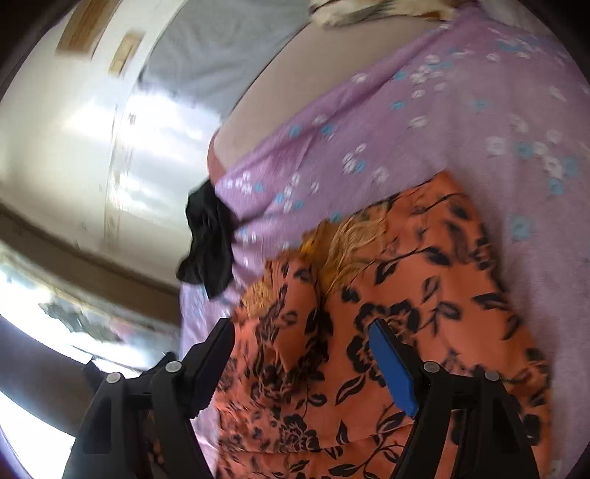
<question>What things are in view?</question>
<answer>An orange garment with a black floral pattern, a purple flowered sheet, a small black cloth, pillow-like items and a black gripper are in view.</answer>
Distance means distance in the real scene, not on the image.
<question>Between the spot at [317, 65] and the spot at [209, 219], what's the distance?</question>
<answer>Looks like 534 mm.</answer>
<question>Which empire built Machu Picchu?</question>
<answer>The Inca Empire.</answer>
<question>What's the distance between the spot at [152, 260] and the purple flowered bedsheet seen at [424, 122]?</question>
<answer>Close to 1384 mm.</answer>
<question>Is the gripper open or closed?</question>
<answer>It is open.</answer>
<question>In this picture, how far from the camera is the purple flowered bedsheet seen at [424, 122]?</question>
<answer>Looks like 226 mm.</answer>
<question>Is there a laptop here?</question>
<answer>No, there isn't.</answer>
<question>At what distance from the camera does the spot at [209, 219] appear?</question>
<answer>The camera is 669 mm from the spot at [209, 219].</answer>
